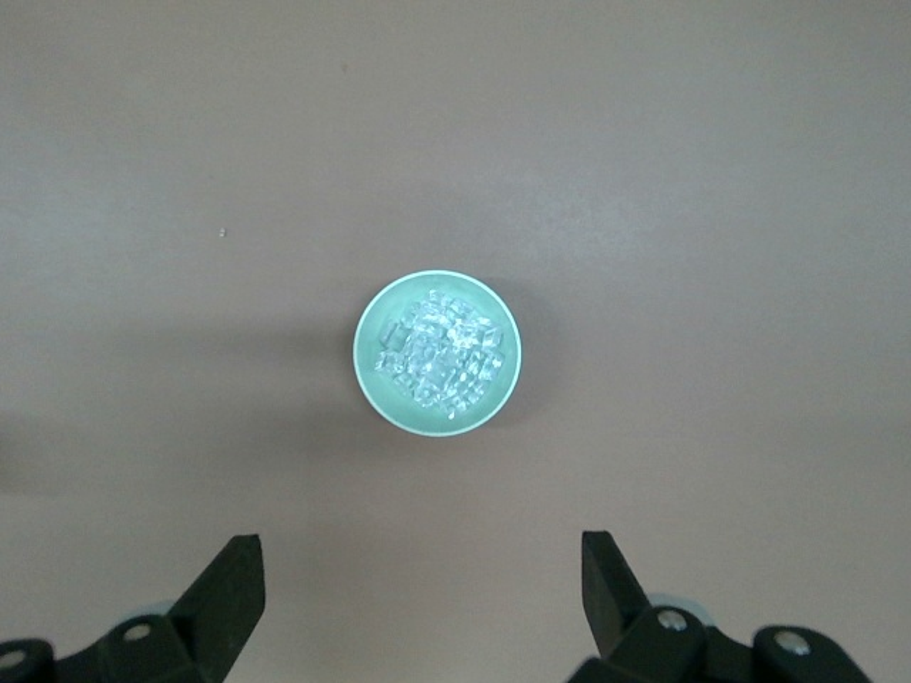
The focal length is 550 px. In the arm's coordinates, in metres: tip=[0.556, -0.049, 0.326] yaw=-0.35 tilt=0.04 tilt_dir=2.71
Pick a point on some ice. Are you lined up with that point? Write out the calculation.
Ice: pixel (439, 357)
Where the gripper would land: (458, 373)
Offset right in the image ≈ -0.017 m
Offset up in the image ≈ 0.013 m
Image right, in the arm's axes = (cos(yaw), sin(yaw)) = (cos(-0.35), sin(-0.35)) = (0.939, -0.343)
Image up, in the arm's axes = (-sin(yaw), cos(yaw)) = (0.343, 0.939)
Move = offset right · image right + offset up · image up = -0.017 · (0.939, -0.343) + 0.013 · (0.343, 0.939) = (-0.012, 0.018) m
New position = tip + move = (0.556, -0.049) + (-0.012, 0.018) = (0.544, -0.031) m
Distance to move = √((-0.012)² + 0.018²) = 0.022 m
Lined up (within 0.02 m)? 0.022 ≥ 0.02, so no
